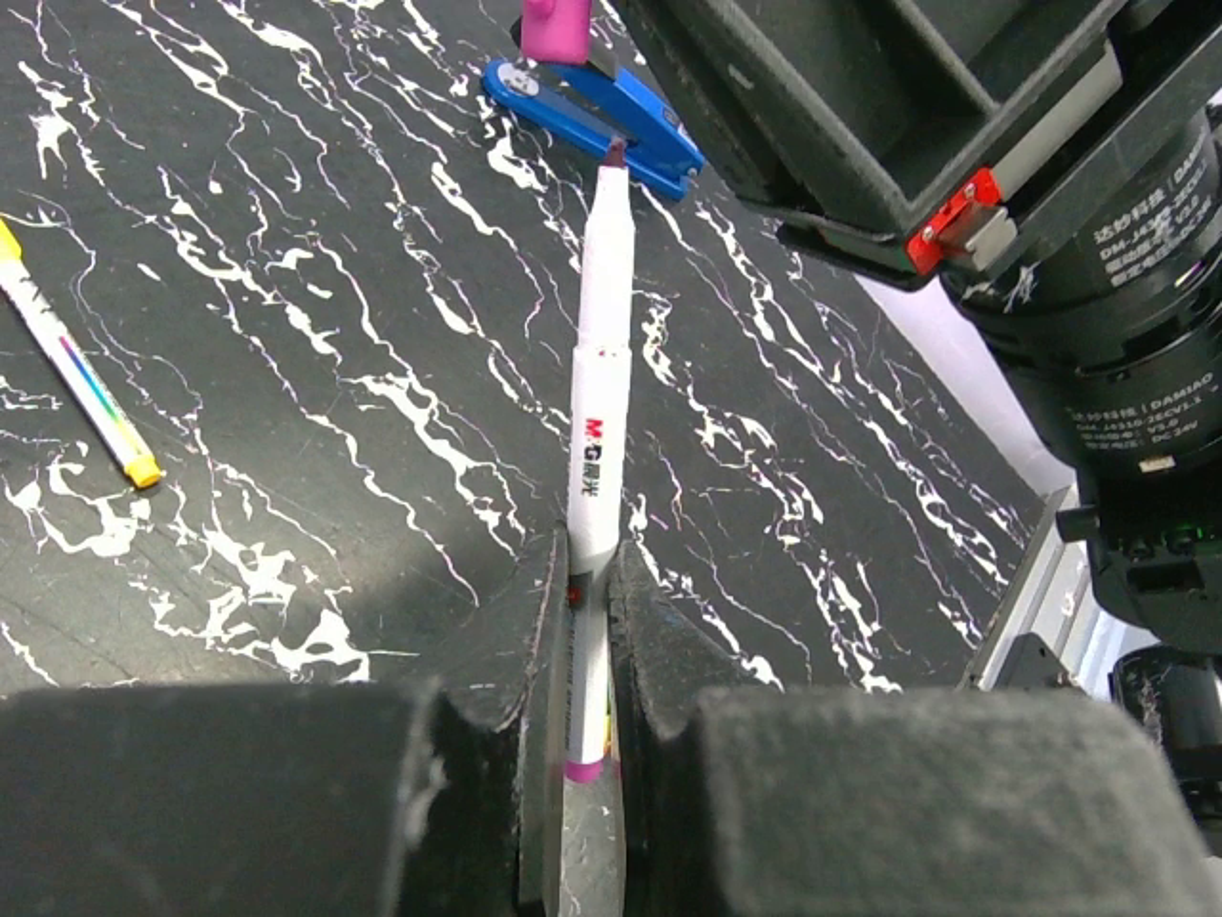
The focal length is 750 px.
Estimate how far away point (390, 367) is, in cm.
34.9
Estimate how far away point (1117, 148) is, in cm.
12.7
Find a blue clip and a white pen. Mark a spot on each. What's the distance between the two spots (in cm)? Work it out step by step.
Blue clip: pixel (663, 157), depth ~ 49.8 cm
White pen: pixel (608, 249), depth ~ 11.8 cm
Offset in the image plane ~ 17.5 cm
Depth offset = 49.8 - 11.8 = 38.0 cm
Distance = sqrt(offset in the image plane**2 + depth offset**2) = sqrt(17.5**2 + 38.0**2) = 41.8 cm
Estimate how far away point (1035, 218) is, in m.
0.128
